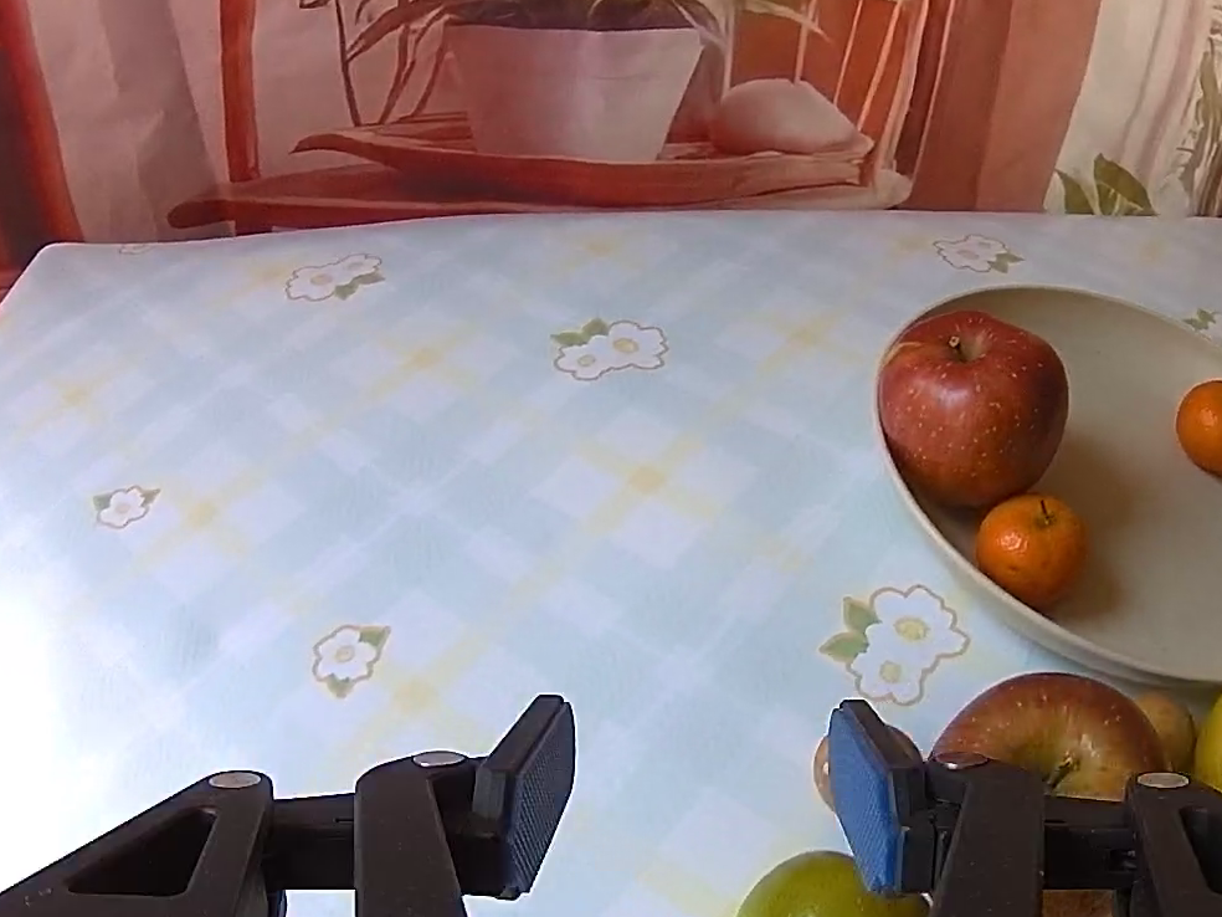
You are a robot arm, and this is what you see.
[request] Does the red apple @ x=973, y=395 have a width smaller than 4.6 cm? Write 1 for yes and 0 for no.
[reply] 0
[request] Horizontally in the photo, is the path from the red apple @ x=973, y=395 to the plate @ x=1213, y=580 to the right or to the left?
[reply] Right
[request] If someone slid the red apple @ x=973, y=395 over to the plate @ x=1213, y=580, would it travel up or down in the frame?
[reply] Down
